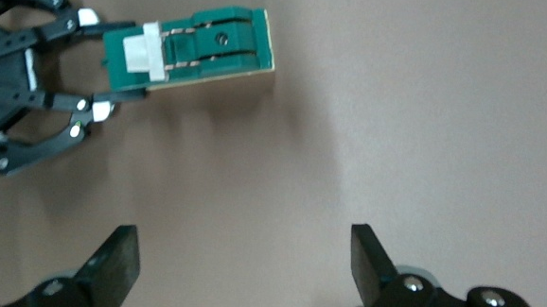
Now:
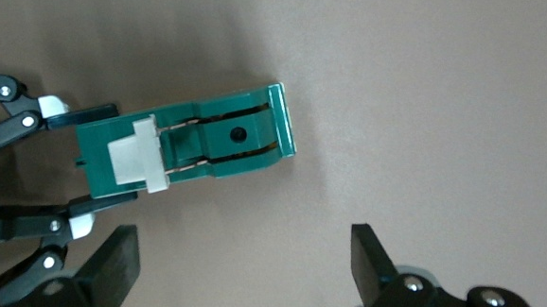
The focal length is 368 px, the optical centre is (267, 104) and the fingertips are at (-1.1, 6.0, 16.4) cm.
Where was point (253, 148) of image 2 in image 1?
[232, 49]
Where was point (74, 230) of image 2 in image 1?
[95, 113]
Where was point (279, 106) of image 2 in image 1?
[262, 26]
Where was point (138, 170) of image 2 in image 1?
[144, 62]
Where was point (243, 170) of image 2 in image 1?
[225, 70]
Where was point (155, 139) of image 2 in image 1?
[158, 38]
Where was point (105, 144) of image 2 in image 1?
[121, 41]
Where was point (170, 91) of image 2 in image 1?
[179, 16]
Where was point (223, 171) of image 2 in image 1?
[210, 70]
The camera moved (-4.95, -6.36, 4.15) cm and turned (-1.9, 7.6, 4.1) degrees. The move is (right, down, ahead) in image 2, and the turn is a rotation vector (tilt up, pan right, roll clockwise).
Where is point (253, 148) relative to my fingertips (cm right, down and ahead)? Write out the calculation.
In image 1: (232, 49)
Lens distortion: small
Corrected for the turn = (232, 49) rotated by (1.9, -7.6, -4.1) degrees = (177, 40)
Disparity in y = 40 - 148 = -108 px
Pixels from centre = 40 - 104 = -64 px
Depth = (focal length * move down - pixels from centre * move ahead) / disparity = (368 * (-6.36) - (-64) * 4.15) / (-108) = (-2340.48 - (-265.6)) / (-108) = -2074.88 / (-108) = 19.2 cm
Right of the camera = (x - centre x) * depth / focal length = (253 - 267) * 19.2 / 368 = -0.7 cm
Down from the camera = (y - centre y) * depth / focal length = (148 - 104) * 19.2 / 368 = 2.3 cm
From the fingertips = (right, down, depth) - fingertips = (-0.7, 2.3, 19.2) - (-1.1, 6.0, 16.4) = (0.4, -3.7, 2.8) cm
Would the fingertips close on that exact spot? no
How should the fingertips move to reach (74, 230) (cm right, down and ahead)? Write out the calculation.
In image 1: (95, 113)
Lens distortion: small
Corrected for the turn = (95, 113) rotated by (1.9, -7.6, -4.1) degrees = (32, 116)
Disparity in y = 116 - 230 = -114 px
Pixels from centre = 116 - 104 = 12 px
Depth = (focal length * move down - pixels from centre * move ahead) / disparity = (368 * (-6.36) - 12 * 4.15) / (-114) = (-2340.48 - 49.8) / (-114) = -2390.28 / (-114) = 21.0 cm
Right of the camera ~ -11.2 cm
Down from the camera ~ 7.3 cm
From the fingertips = (right, down, depth) - fingertips = (-11.2, 7.3, 21.0) - (-1.1, 6.0, 16.4) = (-10.1, 1.3, 4.6) cm
Would the fingertips close on that exact spot? no
